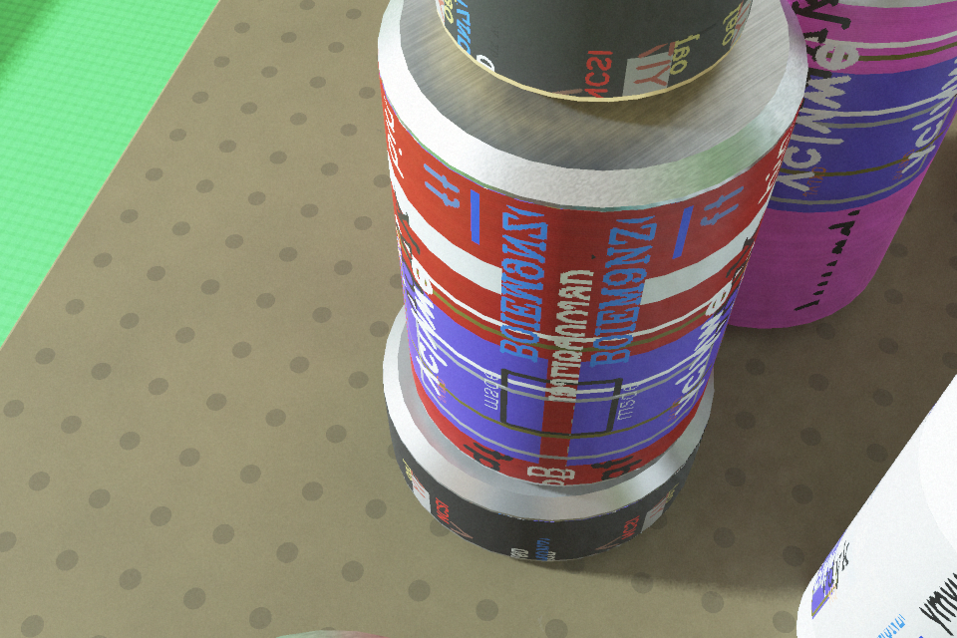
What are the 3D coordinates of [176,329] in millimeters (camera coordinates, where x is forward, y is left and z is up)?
(326, 90, -3)

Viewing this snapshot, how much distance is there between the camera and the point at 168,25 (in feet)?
4.607

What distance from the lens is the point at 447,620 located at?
277 millimetres

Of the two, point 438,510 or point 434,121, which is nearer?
point 434,121

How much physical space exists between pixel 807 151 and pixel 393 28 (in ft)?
0.374

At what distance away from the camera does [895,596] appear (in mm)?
214

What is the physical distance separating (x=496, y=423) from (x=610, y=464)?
30 mm

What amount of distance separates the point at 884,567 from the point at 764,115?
97 millimetres

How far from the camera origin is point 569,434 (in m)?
0.232

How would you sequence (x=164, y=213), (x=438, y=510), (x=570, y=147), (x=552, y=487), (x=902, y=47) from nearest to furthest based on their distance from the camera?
1. (x=570, y=147)
2. (x=902, y=47)
3. (x=552, y=487)
4. (x=438, y=510)
5. (x=164, y=213)

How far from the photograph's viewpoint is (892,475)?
21.5 cm

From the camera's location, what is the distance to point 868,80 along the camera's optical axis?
0.236 meters

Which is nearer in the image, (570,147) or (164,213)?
(570,147)

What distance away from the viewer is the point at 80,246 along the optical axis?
0.343m

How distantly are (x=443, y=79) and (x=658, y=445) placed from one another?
0.361ft

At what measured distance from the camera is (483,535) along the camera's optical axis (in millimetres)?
275

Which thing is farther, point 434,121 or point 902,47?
point 902,47

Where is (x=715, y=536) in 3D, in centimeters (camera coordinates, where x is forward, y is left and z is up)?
(28.9, -6.2, -5.7)

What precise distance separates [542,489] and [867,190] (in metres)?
0.108

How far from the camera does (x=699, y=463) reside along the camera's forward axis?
0.301 m

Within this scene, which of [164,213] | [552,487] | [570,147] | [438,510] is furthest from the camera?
[164,213]

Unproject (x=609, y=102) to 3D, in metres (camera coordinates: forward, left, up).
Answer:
(0.176, -0.021, 0.035)

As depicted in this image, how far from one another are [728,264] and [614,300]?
0.080ft
